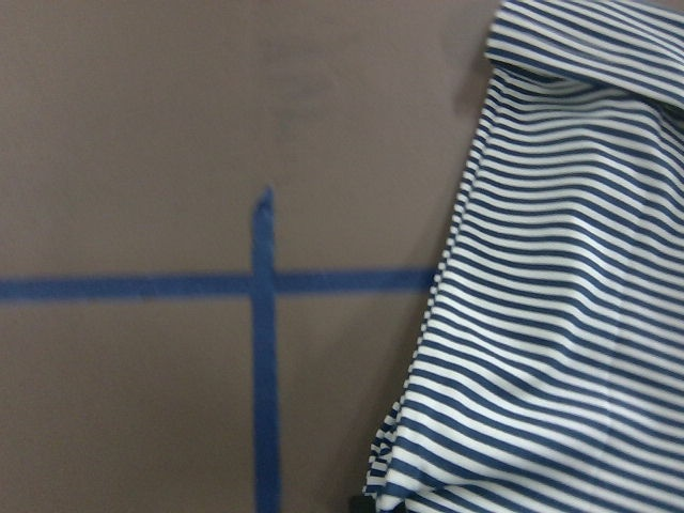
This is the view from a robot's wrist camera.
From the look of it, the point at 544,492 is 7.9 inches from the camera.
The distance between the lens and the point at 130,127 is 9.5 inches.
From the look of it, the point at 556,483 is 7.9 inches from the camera.
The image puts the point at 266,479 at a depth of 8.1 inches.
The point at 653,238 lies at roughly 9.4 inches from the camera.
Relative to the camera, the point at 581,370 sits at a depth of 8.7 inches.
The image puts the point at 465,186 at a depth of 9.6 inches.
